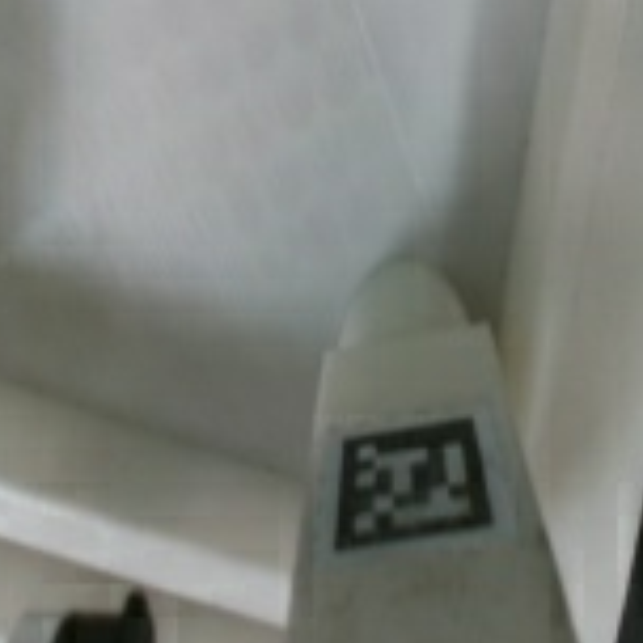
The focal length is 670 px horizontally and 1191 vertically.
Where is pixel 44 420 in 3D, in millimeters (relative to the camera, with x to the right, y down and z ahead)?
(-61, 12, 156)

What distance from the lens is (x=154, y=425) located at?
0.517ft

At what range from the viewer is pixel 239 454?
15.7cm

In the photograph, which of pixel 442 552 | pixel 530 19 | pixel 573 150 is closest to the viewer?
pixel 442 552

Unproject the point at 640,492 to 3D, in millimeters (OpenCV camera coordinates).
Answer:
(62, 19, 124)

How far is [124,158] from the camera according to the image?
149mm

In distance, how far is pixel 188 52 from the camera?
0.14m

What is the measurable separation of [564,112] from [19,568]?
0.389ft

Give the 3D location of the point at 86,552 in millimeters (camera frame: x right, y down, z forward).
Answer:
(-47, 26, 142)

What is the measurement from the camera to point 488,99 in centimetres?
14.0

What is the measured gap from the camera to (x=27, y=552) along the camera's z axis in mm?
143

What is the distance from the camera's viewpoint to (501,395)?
104 mm

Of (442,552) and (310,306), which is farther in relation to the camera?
(310,306)

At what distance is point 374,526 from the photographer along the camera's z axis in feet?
0.28

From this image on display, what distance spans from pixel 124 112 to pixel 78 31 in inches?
0.50

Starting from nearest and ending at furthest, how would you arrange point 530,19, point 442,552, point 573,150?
point 442,552 < point 573,150 < point 530,19

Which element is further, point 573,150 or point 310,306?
point 310,306

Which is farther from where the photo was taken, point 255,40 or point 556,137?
point 255,40

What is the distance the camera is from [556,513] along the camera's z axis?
0.415 feet

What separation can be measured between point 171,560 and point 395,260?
5.9cm

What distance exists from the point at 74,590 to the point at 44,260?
41mm
